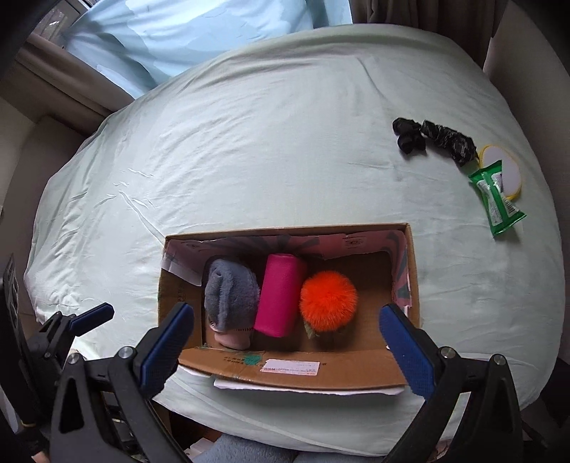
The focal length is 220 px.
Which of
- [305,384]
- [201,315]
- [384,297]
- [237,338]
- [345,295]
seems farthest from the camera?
[201,315]

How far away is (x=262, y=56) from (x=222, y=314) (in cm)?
61.5

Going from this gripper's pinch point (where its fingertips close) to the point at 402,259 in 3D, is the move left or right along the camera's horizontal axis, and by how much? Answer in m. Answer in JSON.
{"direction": "right", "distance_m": 0.126}

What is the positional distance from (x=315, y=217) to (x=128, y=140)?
0.715 metres

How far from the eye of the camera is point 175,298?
0.277 meters

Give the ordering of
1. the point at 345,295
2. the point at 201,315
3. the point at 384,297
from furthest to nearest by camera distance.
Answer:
1. the point at 201,315
2. the point at 384,297
3. the point at 345,295

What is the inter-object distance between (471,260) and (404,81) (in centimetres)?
38.5

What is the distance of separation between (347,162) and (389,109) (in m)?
0.155

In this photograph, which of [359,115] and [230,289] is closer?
[230,289]

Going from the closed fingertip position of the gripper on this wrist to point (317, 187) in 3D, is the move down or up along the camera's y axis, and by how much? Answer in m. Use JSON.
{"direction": "up", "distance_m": 0.121}

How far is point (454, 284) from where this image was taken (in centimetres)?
23.5

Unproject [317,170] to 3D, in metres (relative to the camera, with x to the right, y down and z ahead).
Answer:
(0.054, -0.115, 0.332)

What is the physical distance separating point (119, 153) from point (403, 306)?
2.902ft

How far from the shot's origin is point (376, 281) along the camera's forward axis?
0.879 ft

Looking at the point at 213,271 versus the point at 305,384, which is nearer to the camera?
the point at 305,384

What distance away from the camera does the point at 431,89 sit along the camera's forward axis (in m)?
0.295

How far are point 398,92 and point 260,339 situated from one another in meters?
0.519

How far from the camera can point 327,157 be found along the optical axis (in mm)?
332

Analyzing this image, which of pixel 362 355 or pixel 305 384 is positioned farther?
pixel 362 355

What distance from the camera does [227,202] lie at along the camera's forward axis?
1.200ft

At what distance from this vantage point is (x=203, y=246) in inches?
11.27

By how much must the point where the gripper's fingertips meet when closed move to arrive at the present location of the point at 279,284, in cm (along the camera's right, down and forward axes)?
(-0.6, 1.1, 11.6)

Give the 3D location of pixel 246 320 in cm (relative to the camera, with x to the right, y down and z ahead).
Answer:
(-4.5, 9.3, 24.7)

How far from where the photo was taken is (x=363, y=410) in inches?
9.11

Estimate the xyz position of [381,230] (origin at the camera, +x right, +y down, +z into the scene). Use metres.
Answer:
(0.099, -0.011, 0.205)

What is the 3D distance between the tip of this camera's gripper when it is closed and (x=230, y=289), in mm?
127

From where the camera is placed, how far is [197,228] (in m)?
0.373
